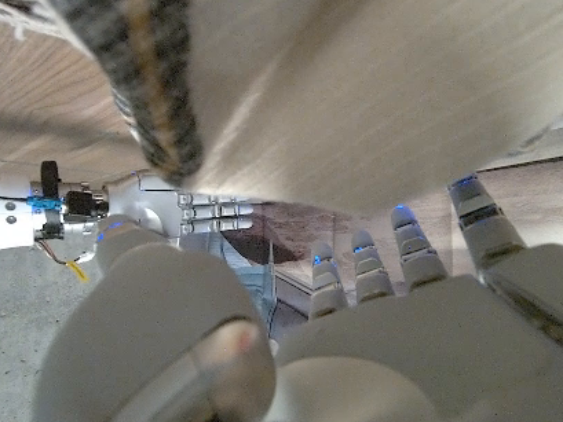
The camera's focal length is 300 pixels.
Q1. How far does pixel [25, 377] lie from the point of view of this shot?
A: 0.718m
B: 2.107m
C: 3.609m
D: 1.230m
A1. A

Q2. Please verify whether the lens is less than 0.6m from pixel [75, 55].
A: No
B: Yes
A2. B

Q3. I want to know how far pixel [97, 107] is from the camera.
A: 0.637m
B: 0.197m
C: 0.109m
D: 0.354m
A3. D

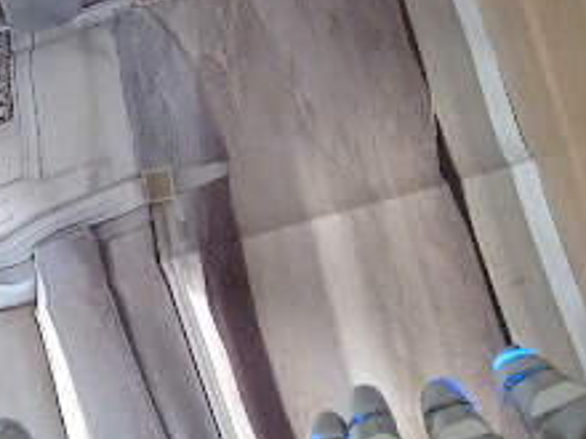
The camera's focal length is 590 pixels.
Q4. How far does pixel [198, 232] lie from the point of view of this shot?
A: 1.003m
B: 0.475m
C: 2.114m
D: 4.458m
A4. B

Q5. Please verify whether the lens is less than 0.3m from pixel [336, 65].
A: Yes
B: No
A5. B

Q6. I want to know how far pixel [65, 142] is from the camera.
A: 0.523m
B: 0.732m
A6. A

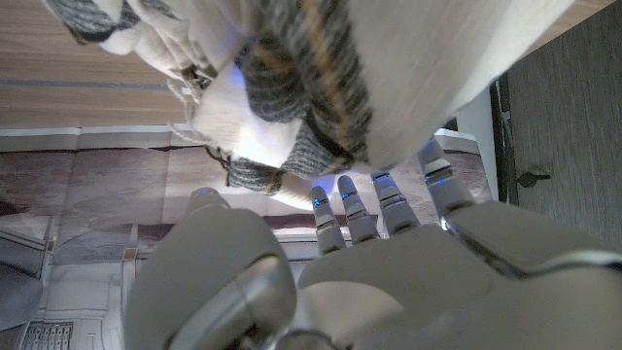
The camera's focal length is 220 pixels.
Q7. How far does pixel [569, 80] lie from the point of view of this shot?
A: 0.457m
B: 0.718m
C: 1.775m
D: 1.129m
A7. D

Q8. Please verify whether the lens is less than 0.9m from pixel [109, 232].
A: No
B: Yes
A8. B

Q9. I want to know how far pixel [159, 132] is from the camera.
A: 1.351m
B: 0.520m
C: 0.839m
A9. B

